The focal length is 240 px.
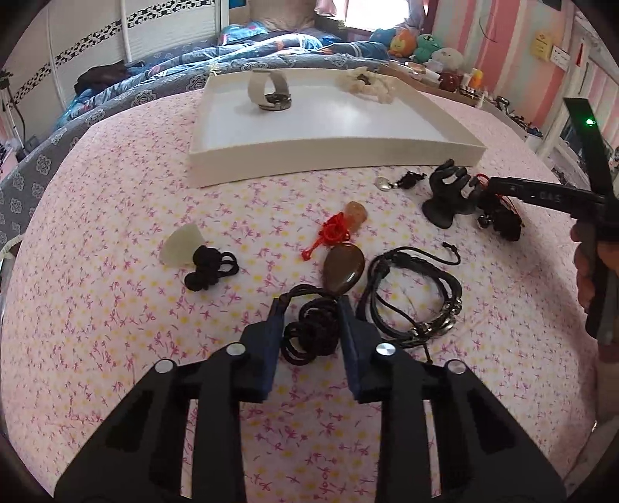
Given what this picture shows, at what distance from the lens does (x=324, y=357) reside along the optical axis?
0.117 m

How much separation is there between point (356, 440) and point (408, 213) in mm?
167

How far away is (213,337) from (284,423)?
0.059 m

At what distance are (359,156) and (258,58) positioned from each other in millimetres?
701

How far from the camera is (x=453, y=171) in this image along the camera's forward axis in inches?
6.25

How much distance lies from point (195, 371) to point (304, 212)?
0.130 metres

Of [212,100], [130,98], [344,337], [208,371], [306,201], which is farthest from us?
[130,98]

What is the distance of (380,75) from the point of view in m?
0.335

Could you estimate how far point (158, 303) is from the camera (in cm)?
12.3

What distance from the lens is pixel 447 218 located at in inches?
7.04

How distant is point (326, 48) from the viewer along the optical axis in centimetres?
76.5

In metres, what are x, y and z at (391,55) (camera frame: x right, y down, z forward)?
(0.478, -1.117, 0.997)

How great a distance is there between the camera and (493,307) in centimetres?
14.0

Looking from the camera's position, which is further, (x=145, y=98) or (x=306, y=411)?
(x=145, y=98)

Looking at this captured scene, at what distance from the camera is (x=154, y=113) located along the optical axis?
0.274 metres

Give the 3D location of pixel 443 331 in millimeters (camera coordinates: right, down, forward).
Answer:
(78, 49, 117)

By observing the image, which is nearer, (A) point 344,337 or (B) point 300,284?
(A) point 344,337

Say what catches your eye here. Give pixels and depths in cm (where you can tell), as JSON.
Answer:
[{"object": "pale-strapped watch", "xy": [271, 93]}, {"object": "pale jade pendant", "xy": [184, 246], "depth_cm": 14.4}, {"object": "black hand-shaped stand", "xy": [449, 194], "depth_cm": 16.8}, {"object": "white tray", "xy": [333, 163], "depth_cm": 19.8}, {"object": "red knot", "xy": [334, 231], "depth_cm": 15.6}, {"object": "brown teardrop pendant", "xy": [342, 269], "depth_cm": 13.8}]
